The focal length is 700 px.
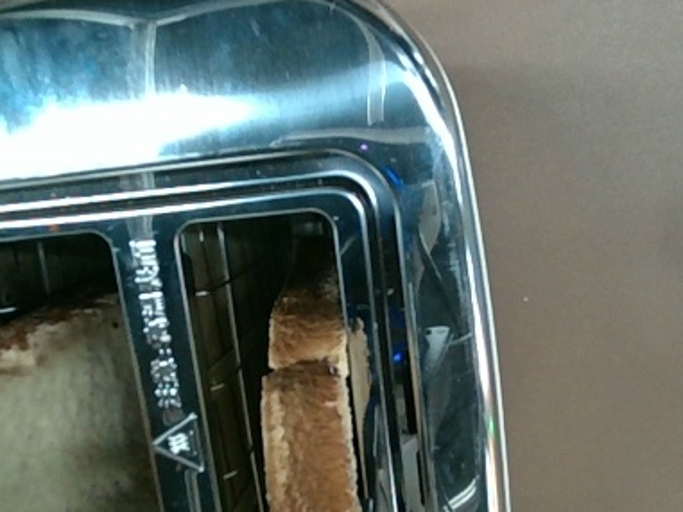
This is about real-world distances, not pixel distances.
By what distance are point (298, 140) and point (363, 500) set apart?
85mm

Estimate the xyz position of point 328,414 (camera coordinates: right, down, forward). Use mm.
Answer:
(-2, 31, 137)

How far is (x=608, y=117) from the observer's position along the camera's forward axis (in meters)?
0.314

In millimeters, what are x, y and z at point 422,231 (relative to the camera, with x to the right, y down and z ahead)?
(18, -5, 153)

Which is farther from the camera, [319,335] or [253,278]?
[253,278]

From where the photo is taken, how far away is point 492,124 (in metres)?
0.322

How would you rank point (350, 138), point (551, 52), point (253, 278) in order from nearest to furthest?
point (350, 138), point (253, 278), point (551, 52)

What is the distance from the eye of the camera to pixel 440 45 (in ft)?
1.047

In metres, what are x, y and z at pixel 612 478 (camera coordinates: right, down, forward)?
(0.137, 0.113, 0.342)

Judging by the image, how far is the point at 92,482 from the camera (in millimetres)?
170

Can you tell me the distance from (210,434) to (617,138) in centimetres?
23.7

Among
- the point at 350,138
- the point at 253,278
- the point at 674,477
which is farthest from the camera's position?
the point at 674,477

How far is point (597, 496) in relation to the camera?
344 mm

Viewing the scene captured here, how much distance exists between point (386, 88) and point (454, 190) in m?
0.026

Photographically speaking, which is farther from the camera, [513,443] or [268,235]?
[513,443]

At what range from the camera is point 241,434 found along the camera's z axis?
0.180m

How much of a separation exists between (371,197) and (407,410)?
5.0 centimetres

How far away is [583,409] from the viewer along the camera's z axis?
338mm

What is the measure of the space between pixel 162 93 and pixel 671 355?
27.8 centimetres

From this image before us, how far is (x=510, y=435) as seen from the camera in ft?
1.131

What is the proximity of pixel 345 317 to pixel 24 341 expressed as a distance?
0.075 m

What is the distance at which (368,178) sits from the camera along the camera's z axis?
0.497ft

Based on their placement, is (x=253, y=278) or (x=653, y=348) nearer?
(x=253, y=278)
